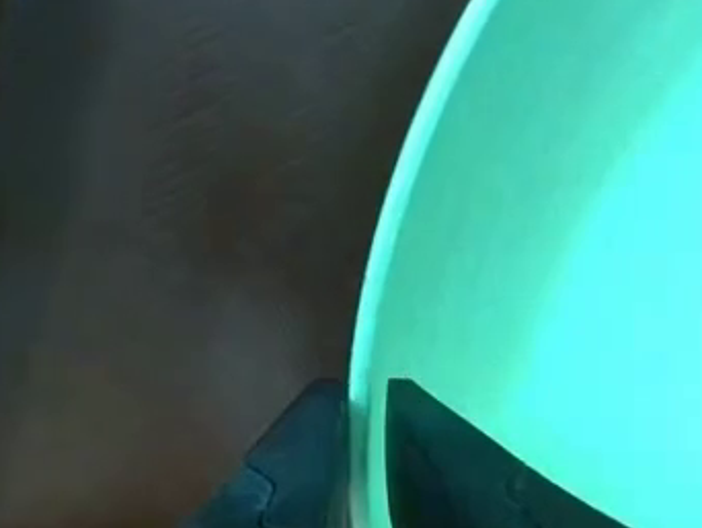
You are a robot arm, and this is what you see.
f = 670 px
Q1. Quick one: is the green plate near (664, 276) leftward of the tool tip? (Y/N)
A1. N

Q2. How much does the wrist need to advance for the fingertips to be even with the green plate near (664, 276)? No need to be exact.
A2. about 3 cm

